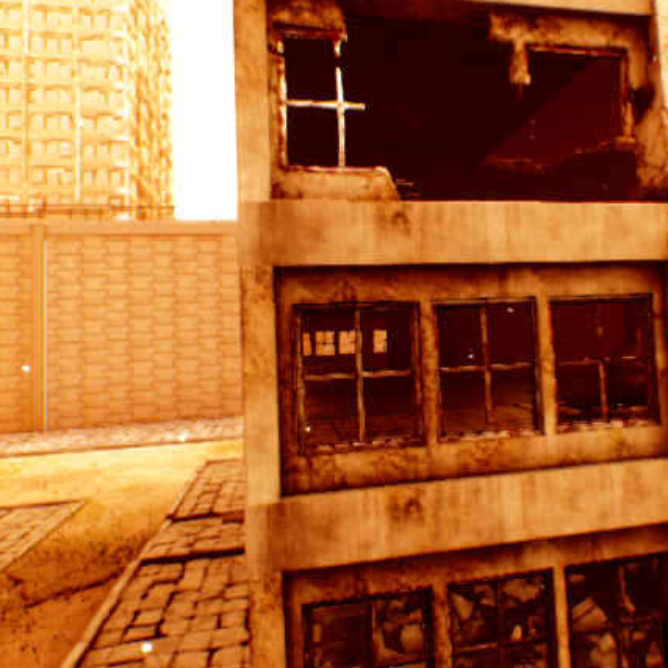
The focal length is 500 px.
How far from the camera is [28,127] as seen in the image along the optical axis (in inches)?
2241

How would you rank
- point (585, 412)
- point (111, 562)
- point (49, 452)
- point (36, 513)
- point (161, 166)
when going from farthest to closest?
1. point (161, 166)
2. point (49, 452)
3. point (36, 513)
4. point (111, 562)
5. point (585, 412)

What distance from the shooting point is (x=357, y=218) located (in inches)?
205

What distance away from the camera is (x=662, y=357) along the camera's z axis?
563cm

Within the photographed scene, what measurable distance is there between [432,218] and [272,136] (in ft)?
6.21

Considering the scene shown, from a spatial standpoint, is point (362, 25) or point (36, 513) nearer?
point (362, 25)

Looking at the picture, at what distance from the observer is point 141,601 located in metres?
16.9

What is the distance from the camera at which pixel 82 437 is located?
43.3 metres

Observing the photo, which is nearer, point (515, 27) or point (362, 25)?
point (515, 27)

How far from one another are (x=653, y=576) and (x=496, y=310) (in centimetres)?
1308

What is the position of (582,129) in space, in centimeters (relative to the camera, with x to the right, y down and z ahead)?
(892, -736, 1665)

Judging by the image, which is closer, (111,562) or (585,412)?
(585,412)

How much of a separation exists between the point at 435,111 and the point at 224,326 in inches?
1675

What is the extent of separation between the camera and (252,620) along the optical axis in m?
5.10

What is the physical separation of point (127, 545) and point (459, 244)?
22.3 meters

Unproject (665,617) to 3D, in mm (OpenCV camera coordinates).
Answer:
(3890, 3294, 5692)

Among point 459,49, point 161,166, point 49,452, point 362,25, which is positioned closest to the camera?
point 362,25

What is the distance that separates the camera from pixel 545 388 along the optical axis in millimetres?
5499

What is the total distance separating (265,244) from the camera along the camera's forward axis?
5.12 m

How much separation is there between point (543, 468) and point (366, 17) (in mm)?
5864

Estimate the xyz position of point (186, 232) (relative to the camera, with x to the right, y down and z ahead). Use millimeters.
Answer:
(-13763, -9890, 48941)

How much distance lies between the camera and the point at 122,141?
57601 mm

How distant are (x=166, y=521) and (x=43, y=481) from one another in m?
13.3
